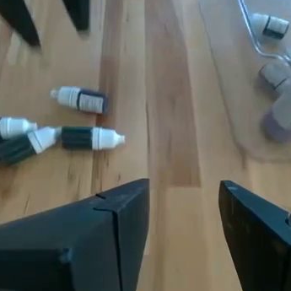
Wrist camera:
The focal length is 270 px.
(1) Need the farther of point (289, 194) and point (255, 278) from the camera.
Solution: point (289, 194)
(2) Depth reading at the tray located at (284, 126) (inches)? Digits only.
Solution: 9.2
(3) Can you tell how far point (50, 122) is from the camera (inches)? Digits only.
Solution: 9.5
(4) Depth-wise, point (101, 12) or point (138, 136): which comes first?
Solution: point (138, 136)
(5) How far into the scene is point (211, 139), counting from the camera (inches)? Digits only.
Solution: 9.7
(6) From the camera, how far is point (132, 121) (inches)? Digits only.
Solution: 9.7
(7) Calculate the distance from point (138, 136) to the tray located at (284, 126). I need it in inches. Digits only.
Solution: 5.1
